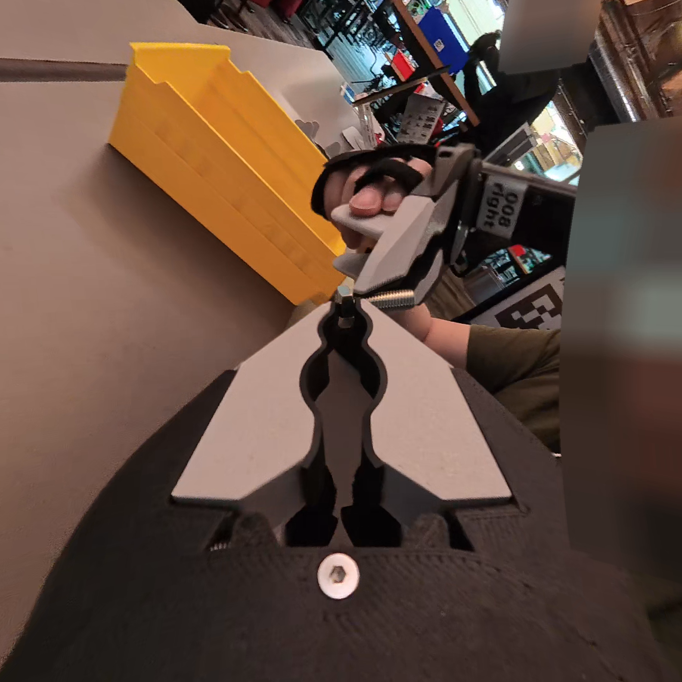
farthest of the yellow bin at (222, 154) and the silver bolt at (393, 299)	yellow bin
farthest of the table at (69, 323) and pixel (119, 128)	pixel (119, 128)
farthest of pixel (104, 336) and pixel (17, 519)	pixel (104, 336)
farthest of pixel (143, 66) and pixel (197, 14)	pixel (197, 14)
